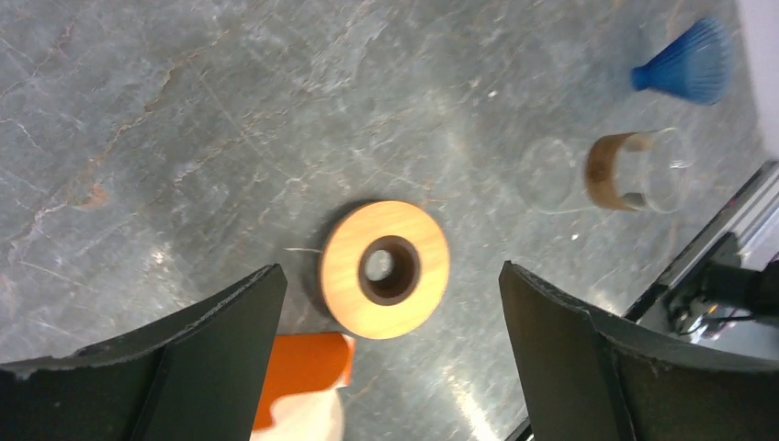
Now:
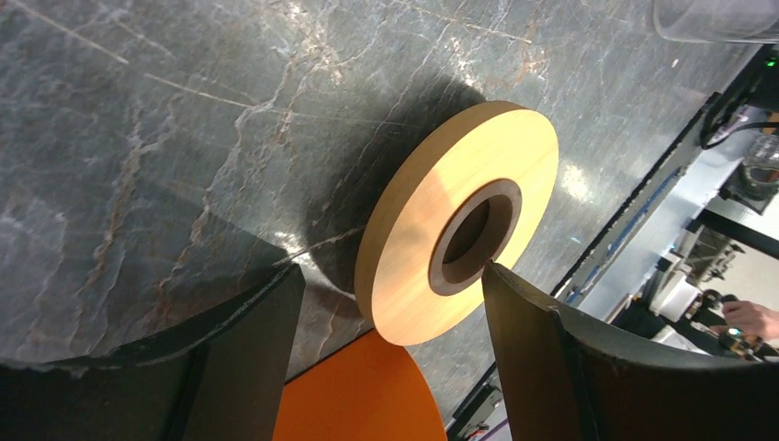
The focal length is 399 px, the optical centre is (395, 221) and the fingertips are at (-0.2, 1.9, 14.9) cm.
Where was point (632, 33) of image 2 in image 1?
[512, 204]
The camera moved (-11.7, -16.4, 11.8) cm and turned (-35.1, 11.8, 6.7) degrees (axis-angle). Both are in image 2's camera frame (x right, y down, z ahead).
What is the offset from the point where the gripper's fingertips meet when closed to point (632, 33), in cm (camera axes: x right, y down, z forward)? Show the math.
In image 1: (512, 204)
Lens distortion: small
Without the rotation = (512, 204) rotated by (35.1, -11.8, -6.7) degrees = (423, -92)
Shift in x = 423 - 632 = -209 px
Pixels from centre = 423 - 395 = 28 px
Depth = (focal length * move right - pixels from centre * move ahead) / shift = (399 * (-11.7) - 28 * 11.8) / (-209) = (-4668.3 - 330.4) / (-209) = -4998.7 / (-209) = 23.9 cm
Right of the camera: about 14.4 cm
Down from the camera: about -11.4 cm
Offset = (right, down, depth) - fingertips = (14.4, -11.4, 23.9) - (-0.2, 1.9, 14.9) = (14.6, -13.3, 9.0) cm
Between the fingers? no
